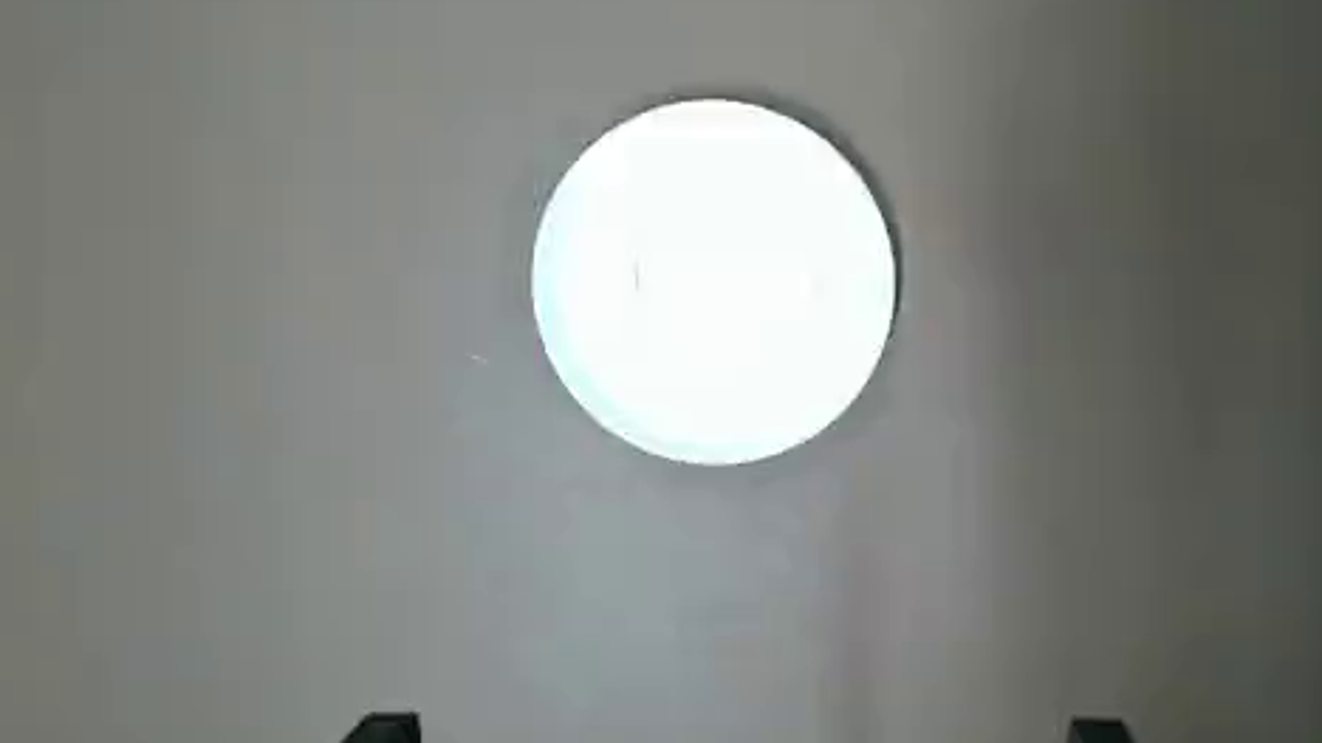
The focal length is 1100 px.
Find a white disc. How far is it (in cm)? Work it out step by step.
Location: (716, 278)
Edges: (584, 152), (844, 412)
Size in the image = √((844 − 584)² + (412 − 152)²) = 368 px
Real size ≈ 18.8 cm
Distance from the camera = focal length × real size ÷ size in the image = 1100 × 18.8 ÷ 368 = 56.2 cm
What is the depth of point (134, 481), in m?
0.601
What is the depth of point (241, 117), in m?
0.572
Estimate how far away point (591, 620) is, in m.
0.605
